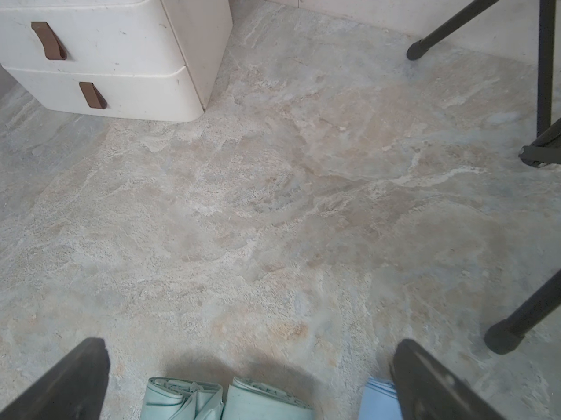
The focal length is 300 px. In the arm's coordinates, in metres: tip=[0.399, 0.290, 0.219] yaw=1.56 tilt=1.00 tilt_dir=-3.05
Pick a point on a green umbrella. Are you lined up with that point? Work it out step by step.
Green umbrella: at (184, 405)
Spot straight below the gripper: (283, 361)
Gap right in the picture ≈ -0.076 m
Gap up in the picture ≈ -0.029 m
Picture right, in the arm's axes = (cos(yaw), sin(yaw)) = (cos(1.56), sin(1.56)) = (0.011, 1.000)
Picture up, in the arm's axes = (-sin(yaw), cos(yaw)) = (-1.000, 0.011)
Move = gap right × picture right + gap up × picture up = -0.076 × (0.011, 1.000) + (-0.029) × (-1.000, 0.011) = (0.028, -0.076) m
New position = tip + move = (0.399, 0.290) + (0.028, -0.076) = (0.427, 0.214) m
Length of the move = √(0.028² + (-0.076)²) = 0.081 m
Lined up (within 0.02 m)? 0.081 ≥ 0.02, so no
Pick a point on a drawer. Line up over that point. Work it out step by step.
Drawer: at (116, 39)
Spot straight below the gripper: (283, 361)
Gap right in the picture ≈ -0.151 m
Gap up in the picture ≈ 0.269 m
Picture right, in the arm's axes = (cos(yaw), sin(yaw)) = (cos(1.56), sin(1.56)) = (0.011, 1.000)
Picture up, in the arm's axes = (-sin(yaw), cos(yaw)) = (-1.000, 0.011)
Move = gap right × picture right + gap up × picture up = -0.151 × (0.011, 1.000) + 0.269 × (-1.000, 0.011) = (-0.271, -0.148) m
New position = tip + move = (0.399, 0.290) + (-0.271, -0.148) = (0.128, 0.142) m
Length of the move = √((-0.271)² + (-0.148)²) = 0.309 m
Already lined up (within 0.02 m)? 0.309 ≥ 0.02, so no
